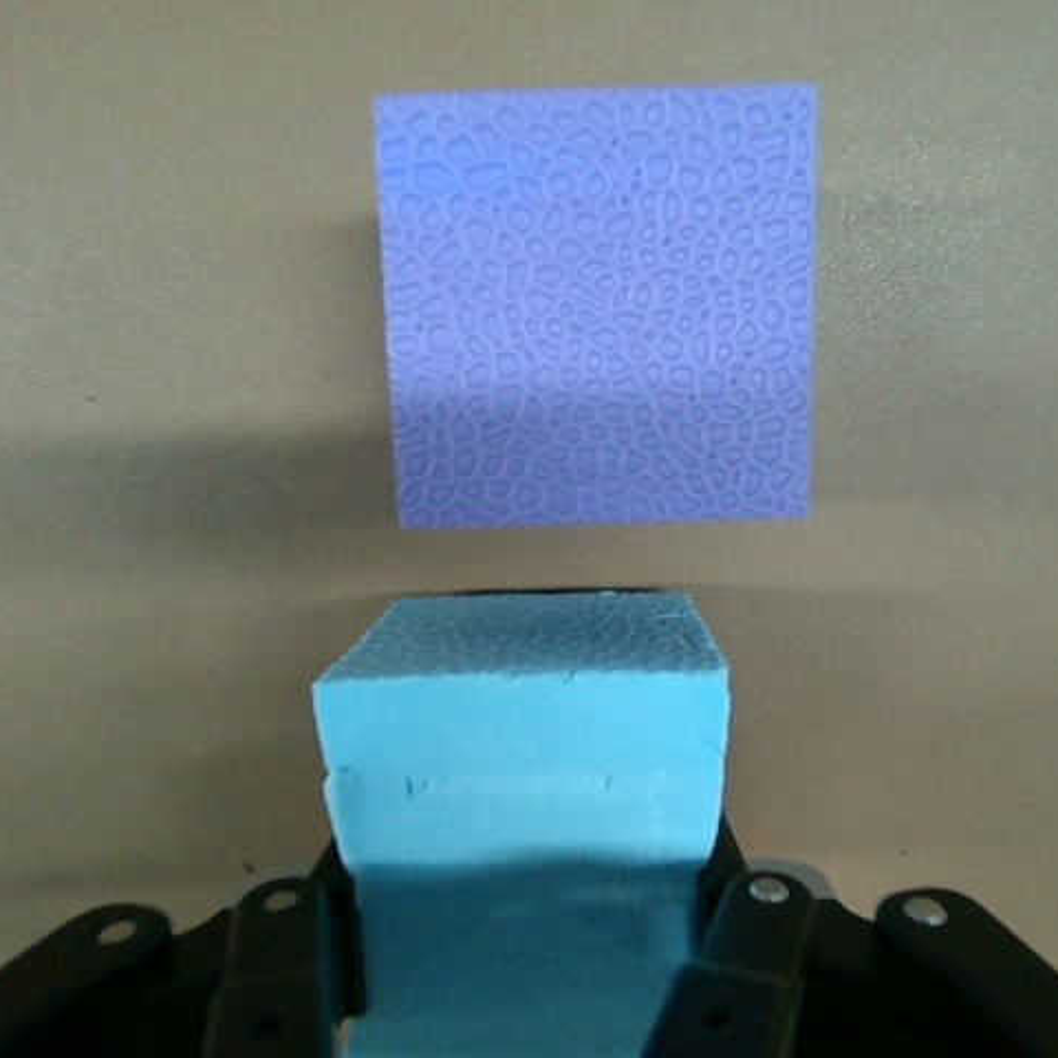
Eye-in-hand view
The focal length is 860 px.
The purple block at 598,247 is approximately 0.054 m in width.
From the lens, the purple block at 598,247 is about 0.107 m away.
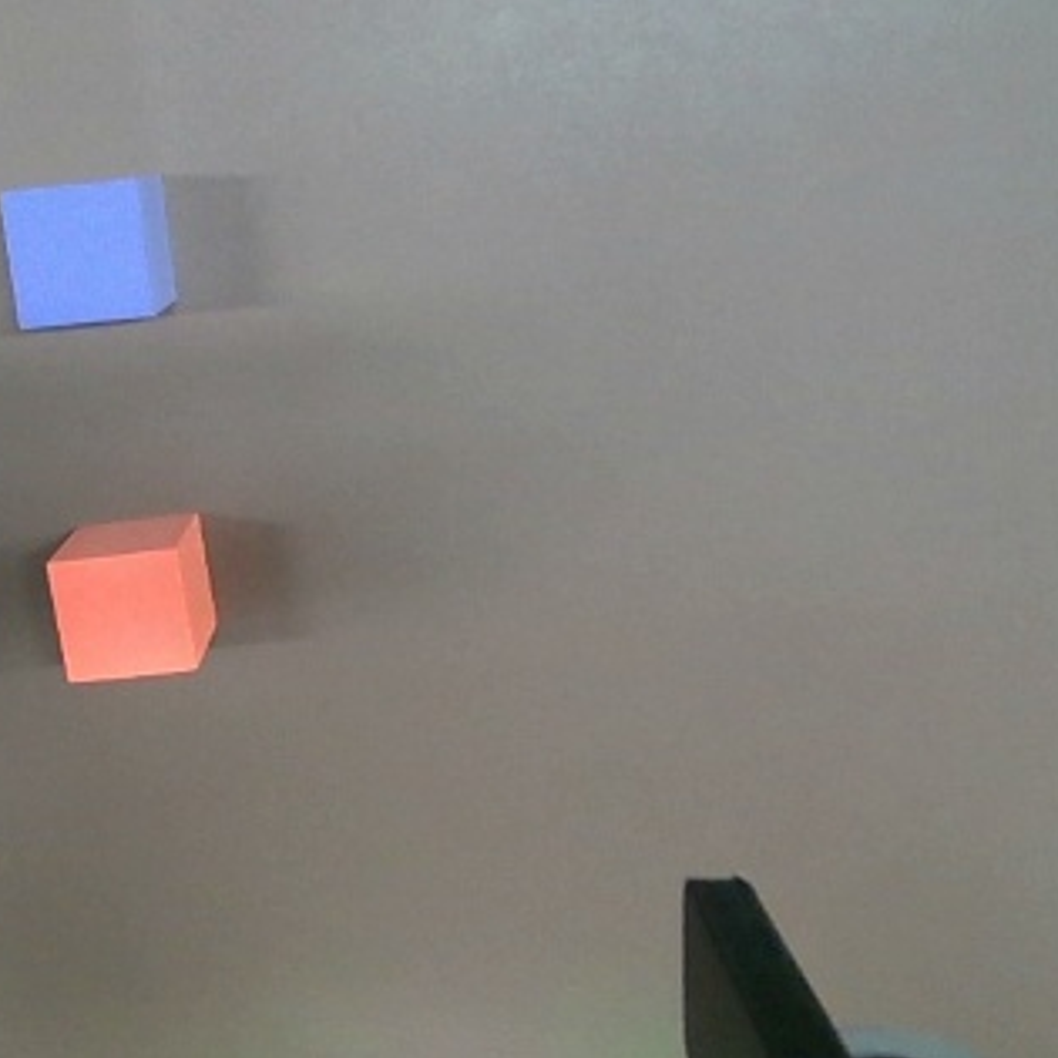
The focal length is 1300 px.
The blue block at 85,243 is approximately 0.069 m in width.
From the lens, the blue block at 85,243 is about 0.554 m away.
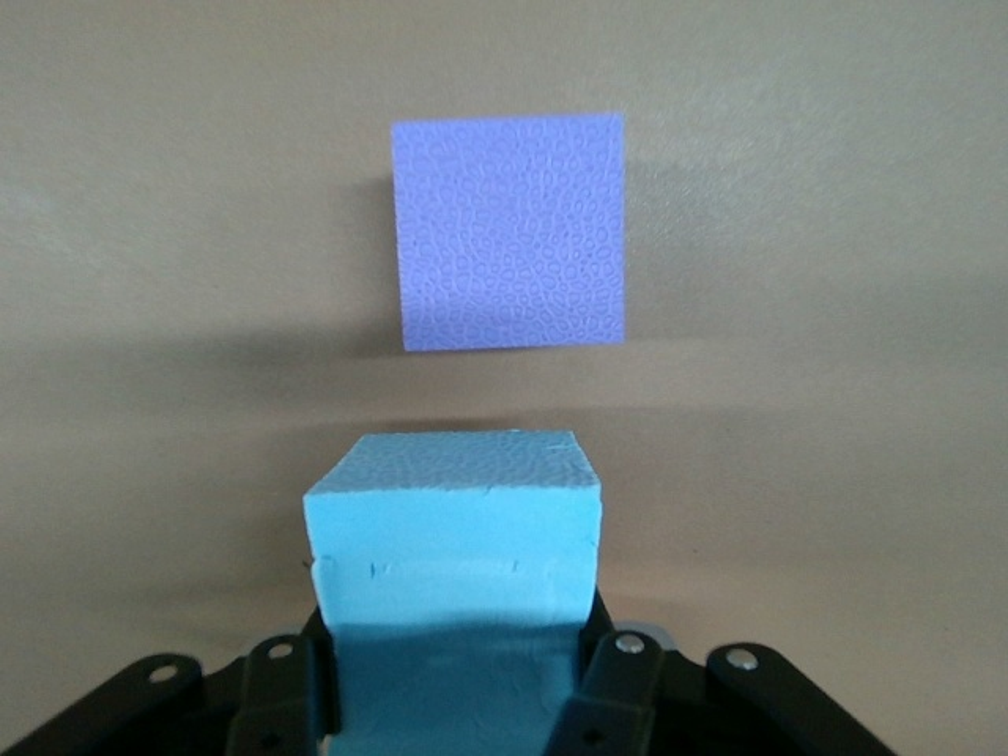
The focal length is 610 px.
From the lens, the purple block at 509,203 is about 0.147 m away.
